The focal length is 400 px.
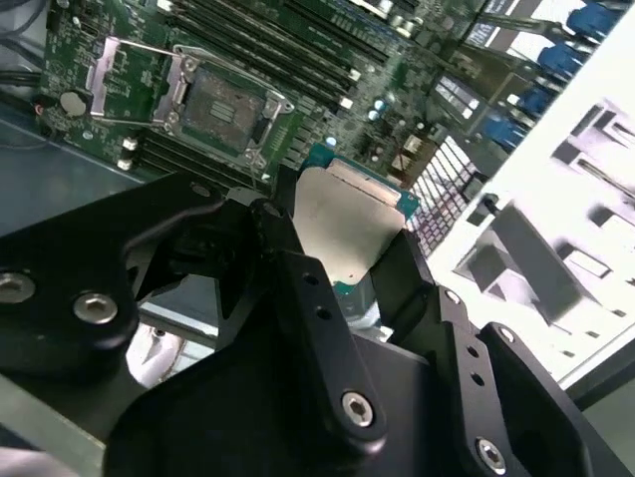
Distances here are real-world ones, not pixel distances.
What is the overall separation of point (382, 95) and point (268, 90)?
0.304 ft

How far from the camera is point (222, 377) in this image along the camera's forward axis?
67 mm

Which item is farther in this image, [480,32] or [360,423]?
[480,32]

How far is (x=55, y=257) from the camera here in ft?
0.22

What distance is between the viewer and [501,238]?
1.259 feet

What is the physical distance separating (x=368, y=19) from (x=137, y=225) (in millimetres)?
274

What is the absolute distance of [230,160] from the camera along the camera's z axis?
35.1 cm

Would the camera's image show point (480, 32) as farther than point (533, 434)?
Yes

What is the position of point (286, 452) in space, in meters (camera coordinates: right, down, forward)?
(-0.005, 0.033, 0.061)

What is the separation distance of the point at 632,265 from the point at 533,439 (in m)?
0.45

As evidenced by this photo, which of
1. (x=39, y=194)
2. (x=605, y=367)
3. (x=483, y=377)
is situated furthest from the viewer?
(x=605, y=367)

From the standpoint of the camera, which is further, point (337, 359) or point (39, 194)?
point (39, 194)

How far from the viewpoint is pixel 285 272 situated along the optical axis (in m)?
0.09

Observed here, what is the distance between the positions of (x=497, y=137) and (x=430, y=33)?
0.13m

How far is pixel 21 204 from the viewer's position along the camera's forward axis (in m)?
0.27

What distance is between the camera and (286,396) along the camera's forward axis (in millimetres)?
70

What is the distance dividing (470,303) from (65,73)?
46.1cm

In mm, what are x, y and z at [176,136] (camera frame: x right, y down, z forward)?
(-122, -89, 340)

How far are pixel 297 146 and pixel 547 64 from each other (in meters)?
0.20

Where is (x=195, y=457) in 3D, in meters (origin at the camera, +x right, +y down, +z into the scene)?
(-0.017, 0.030, 0.054)

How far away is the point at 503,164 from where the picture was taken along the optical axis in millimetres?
194

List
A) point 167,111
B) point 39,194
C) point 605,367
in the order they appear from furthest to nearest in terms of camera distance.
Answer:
point 605,367, point 167,111, point 39,194

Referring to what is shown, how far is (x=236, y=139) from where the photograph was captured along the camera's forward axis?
0.34 m
